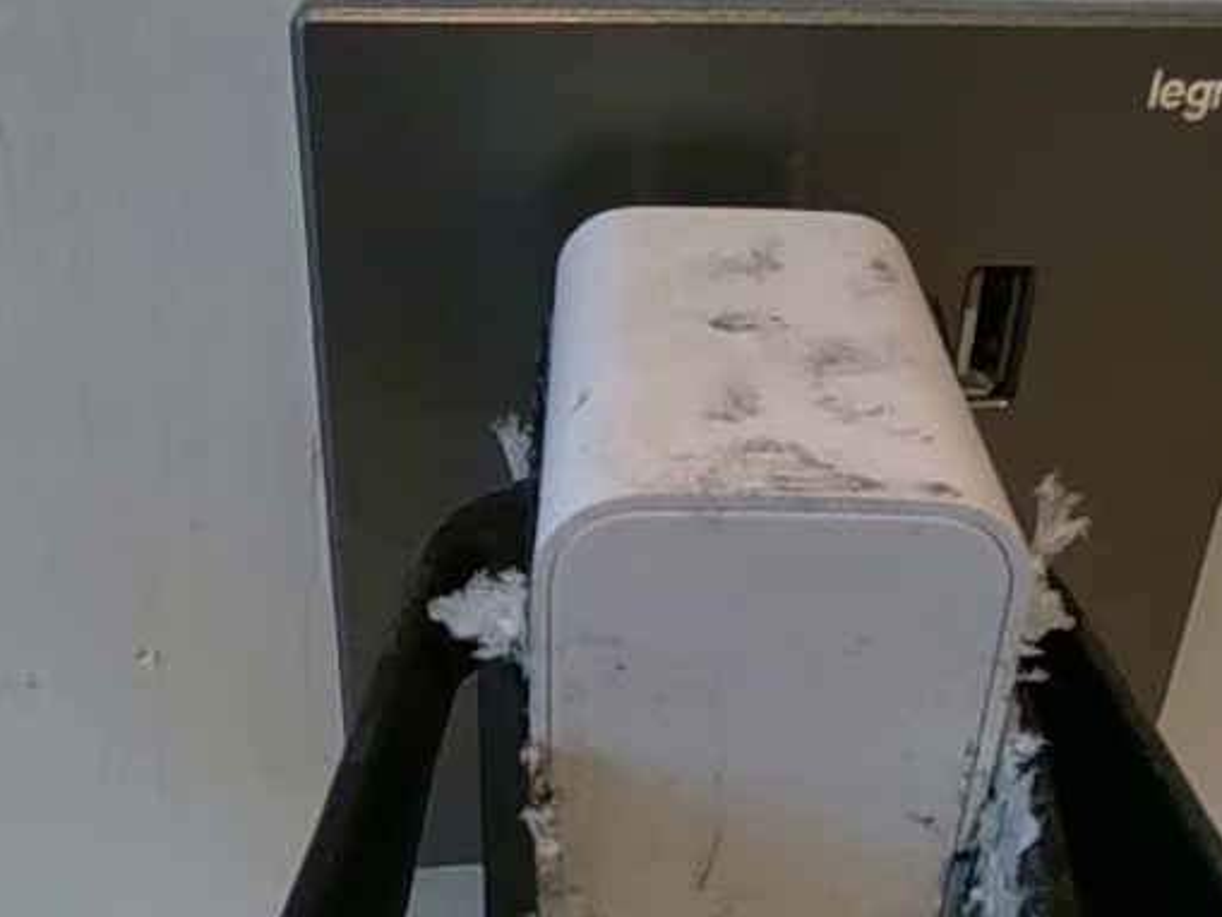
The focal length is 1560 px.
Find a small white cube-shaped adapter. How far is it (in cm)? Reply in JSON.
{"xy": [779, 560], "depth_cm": 9.0}
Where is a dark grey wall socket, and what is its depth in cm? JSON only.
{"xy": [1079, 140], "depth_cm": 12.3}
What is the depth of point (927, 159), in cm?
12.3
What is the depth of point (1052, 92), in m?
0.121
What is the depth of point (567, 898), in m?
0.104
